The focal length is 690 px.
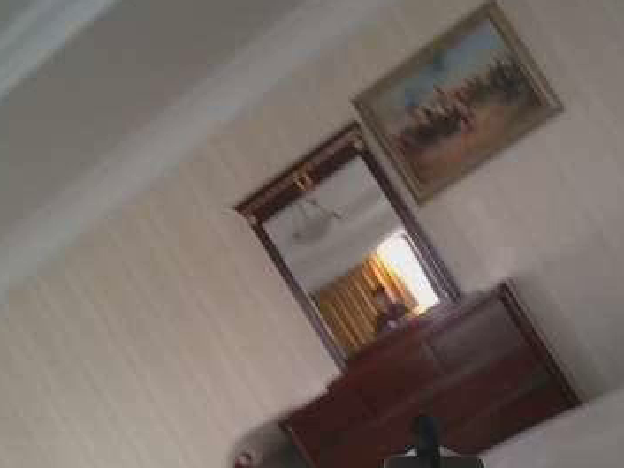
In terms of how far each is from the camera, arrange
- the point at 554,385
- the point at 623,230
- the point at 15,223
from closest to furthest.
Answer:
the point at 554,385
the point at 623,230
the point at 15,223

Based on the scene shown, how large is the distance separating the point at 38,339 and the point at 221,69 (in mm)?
1800

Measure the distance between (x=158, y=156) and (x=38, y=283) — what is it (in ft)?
3.301

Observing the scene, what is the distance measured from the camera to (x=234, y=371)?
11.768ft

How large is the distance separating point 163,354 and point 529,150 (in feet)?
6.969

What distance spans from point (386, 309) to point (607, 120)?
4.381 feet

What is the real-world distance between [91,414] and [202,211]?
128.3 cm

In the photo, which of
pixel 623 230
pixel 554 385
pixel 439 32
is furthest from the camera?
pixel 439 32

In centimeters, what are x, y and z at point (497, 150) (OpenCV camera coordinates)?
(86.3, -38.5, 319.3)

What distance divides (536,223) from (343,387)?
3.816 ft

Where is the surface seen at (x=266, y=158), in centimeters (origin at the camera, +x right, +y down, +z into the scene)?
(-21.8, -37.1, 356.3)

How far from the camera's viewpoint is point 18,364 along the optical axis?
156.96 inches

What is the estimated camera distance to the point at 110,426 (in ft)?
12.467

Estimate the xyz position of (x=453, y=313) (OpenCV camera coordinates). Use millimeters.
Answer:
(584, 328, 2801)

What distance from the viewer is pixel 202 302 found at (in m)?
3.652

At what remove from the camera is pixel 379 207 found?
3.343 metres

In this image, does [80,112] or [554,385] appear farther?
[80,112]

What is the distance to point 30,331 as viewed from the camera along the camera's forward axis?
13.014 ft

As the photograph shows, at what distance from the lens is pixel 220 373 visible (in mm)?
3612

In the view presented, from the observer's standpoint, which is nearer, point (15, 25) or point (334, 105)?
point (15, 25)

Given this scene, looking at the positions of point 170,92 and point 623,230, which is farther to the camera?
point 170,92

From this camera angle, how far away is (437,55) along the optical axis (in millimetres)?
3295

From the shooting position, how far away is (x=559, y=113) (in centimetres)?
311.1
